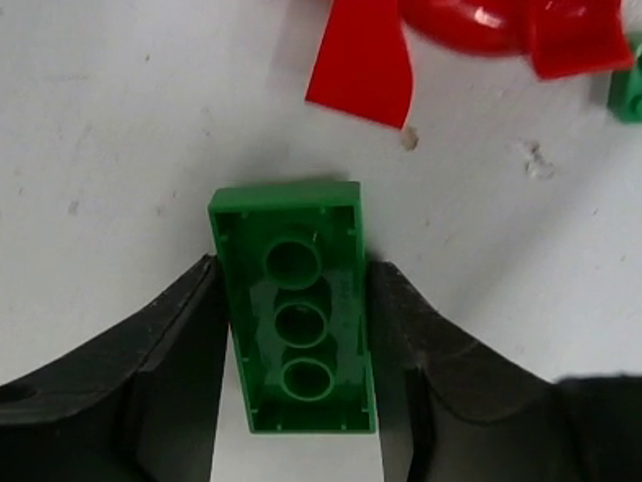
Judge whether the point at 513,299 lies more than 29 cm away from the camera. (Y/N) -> N
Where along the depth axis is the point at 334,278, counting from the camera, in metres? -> 0.141 m
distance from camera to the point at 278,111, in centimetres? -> 13.3 cm
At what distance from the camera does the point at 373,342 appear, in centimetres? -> 13.4 cm
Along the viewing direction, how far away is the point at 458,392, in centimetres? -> 7.3 cm
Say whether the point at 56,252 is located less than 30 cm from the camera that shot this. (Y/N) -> Y
